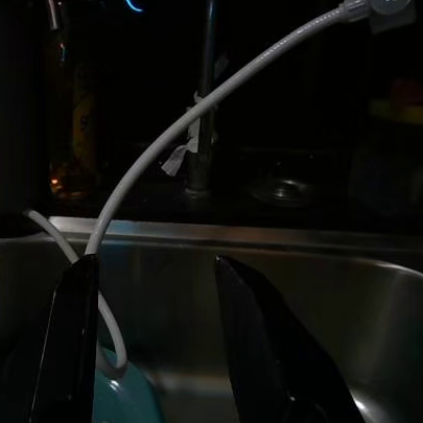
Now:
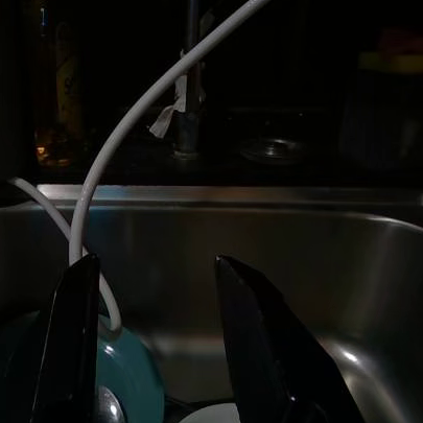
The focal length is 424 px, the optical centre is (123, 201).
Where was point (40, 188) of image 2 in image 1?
[52, 220]
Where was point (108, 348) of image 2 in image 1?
[112, 382]
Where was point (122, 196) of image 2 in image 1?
[133, 232]
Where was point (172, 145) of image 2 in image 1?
[183, 182]
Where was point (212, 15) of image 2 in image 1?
[227, 59]
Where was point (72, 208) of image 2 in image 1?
[83, 241]
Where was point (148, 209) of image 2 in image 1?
[158, 246]
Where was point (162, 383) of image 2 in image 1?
[165, 422]
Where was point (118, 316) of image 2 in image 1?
[123, 350]
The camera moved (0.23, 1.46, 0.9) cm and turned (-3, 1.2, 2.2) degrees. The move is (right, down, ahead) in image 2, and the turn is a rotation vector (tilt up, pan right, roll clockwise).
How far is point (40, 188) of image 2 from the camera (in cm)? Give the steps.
In image 1: (52, 220)
Lens distortion: small
Corrected for the turn = (52, 220) rotated by (3, -1.2, -2.2) degrees = (43, 201)
Parallax in y = 201 - 188 = 13 px
Pixels from centre = 201 - 201 = 0 px
Depth = (focal length × move down - pixels from centre × move ahead) / parallax = (424 × 1.46 - 0 × 0.9) / 13 = (619.04 - 0) / 13 = 619.04 / 13 = 47.6 cm
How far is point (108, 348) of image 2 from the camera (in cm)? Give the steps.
In image 1: (112, 382)
Lens distortion: small
Corrected for the turn = (112, 382) rotated by (3, -1.2, -2.2) degrees = (110, 357)
Parallax in y = 357 - 348 = 9 px, too small to triangulate
Depth ≈ 47.5 cm
